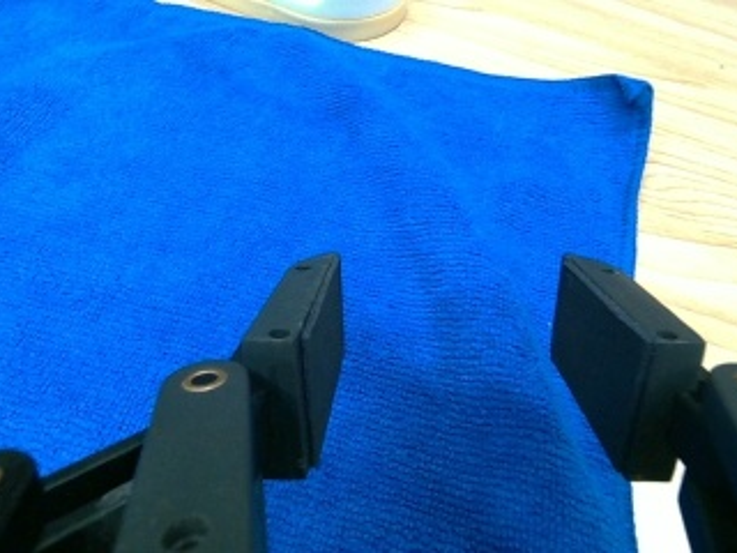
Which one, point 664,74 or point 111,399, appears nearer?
point 111,399

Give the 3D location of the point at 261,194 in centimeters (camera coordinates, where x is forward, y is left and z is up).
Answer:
(17.4, 3.6, 2.8)

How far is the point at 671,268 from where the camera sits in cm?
15.7

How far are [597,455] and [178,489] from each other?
3.86 inches

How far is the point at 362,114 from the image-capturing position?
19.5 cm

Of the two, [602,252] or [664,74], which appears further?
[664,74]

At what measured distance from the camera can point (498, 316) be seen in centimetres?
14.0

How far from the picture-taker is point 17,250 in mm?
162

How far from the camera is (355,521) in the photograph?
116mm

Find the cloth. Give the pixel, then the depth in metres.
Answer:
[210, 183], 0.178 metres

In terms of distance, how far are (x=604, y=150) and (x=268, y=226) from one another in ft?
0.426

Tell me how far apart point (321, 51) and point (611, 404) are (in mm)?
193

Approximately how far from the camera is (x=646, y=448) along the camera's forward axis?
7.3cm

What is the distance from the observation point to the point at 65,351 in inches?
5.69

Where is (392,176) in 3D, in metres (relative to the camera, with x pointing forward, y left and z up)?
(0.176, -0.009, 0.035)

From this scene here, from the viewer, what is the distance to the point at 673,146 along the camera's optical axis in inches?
7.60

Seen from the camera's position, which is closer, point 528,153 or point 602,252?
point 602,252

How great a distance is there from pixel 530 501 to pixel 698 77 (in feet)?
0.712
